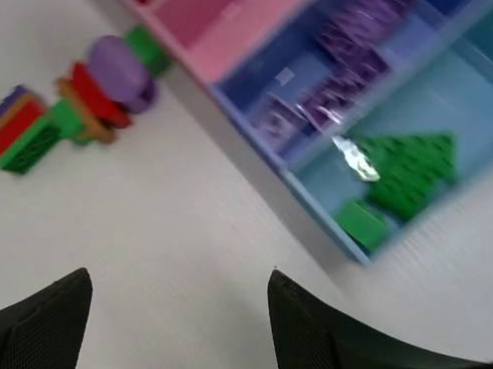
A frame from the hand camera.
In screen terms, is the smaller green brick at pixel (141, 43) up or down from the small green brick at pixel (40, 137)?
=> up
Versus the small green brick at pixel (40, 137), is the smaller green brick at pixel (141, 43) further right or further left in the image?
=> right
Is the smaller green brick at pixel (141, 43) sitting left or right of the purple brick at pixel (20, 90) in the photo?
=> right
